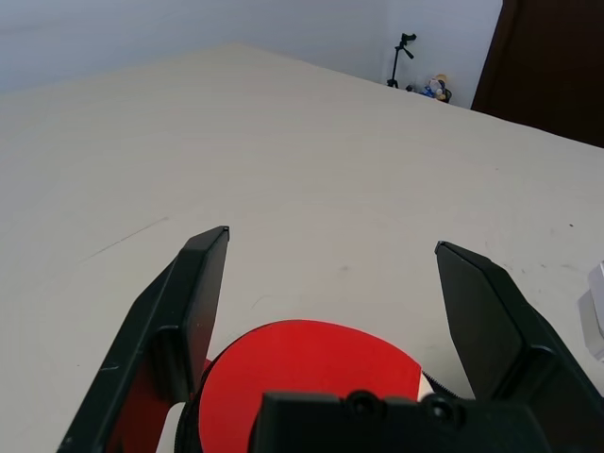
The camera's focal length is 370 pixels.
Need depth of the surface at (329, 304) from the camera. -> 34.3 cm
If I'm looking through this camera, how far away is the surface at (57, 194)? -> 46.4 cm
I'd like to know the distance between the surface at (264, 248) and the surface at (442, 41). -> 146.0 cm
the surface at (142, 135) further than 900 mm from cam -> no
